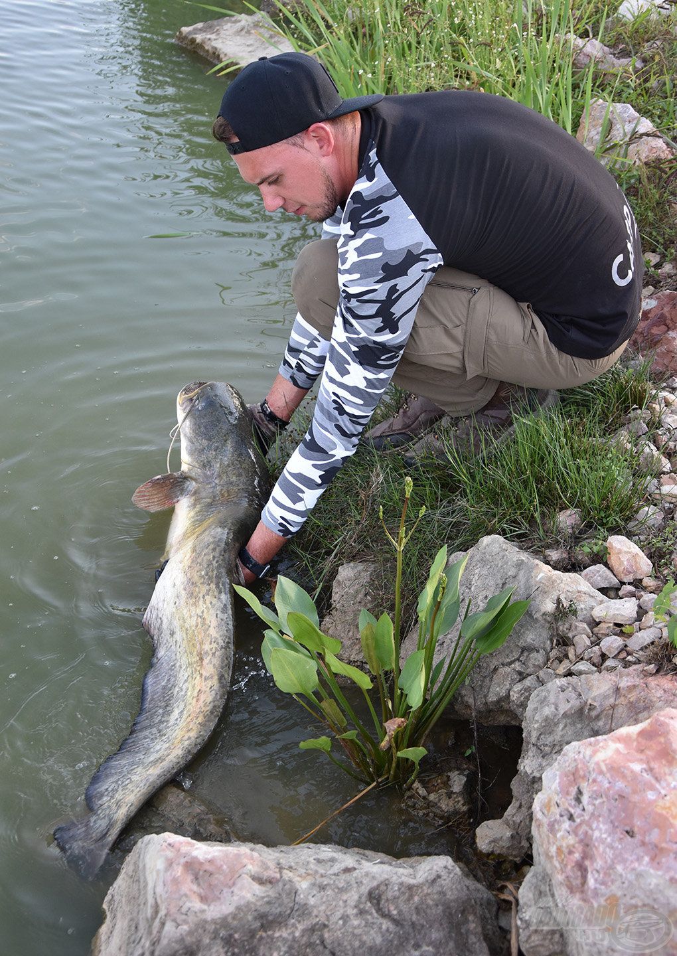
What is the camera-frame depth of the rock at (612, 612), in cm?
262.7
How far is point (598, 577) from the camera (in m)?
2.834
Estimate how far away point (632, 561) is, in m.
2.846
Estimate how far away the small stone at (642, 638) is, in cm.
251.2
